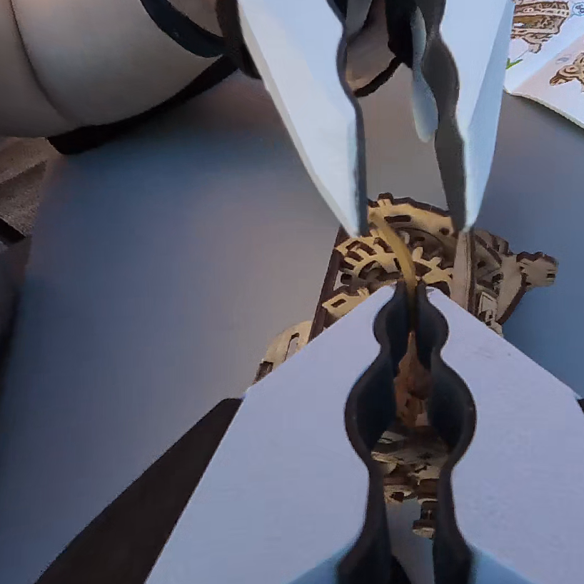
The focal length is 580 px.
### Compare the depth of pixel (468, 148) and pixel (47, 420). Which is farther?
Pixel (47, 420) is the farther one.

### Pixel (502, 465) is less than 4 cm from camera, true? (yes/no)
No

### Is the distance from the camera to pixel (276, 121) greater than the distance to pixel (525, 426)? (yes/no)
Yes

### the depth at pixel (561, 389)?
Close to 8.8 cm.

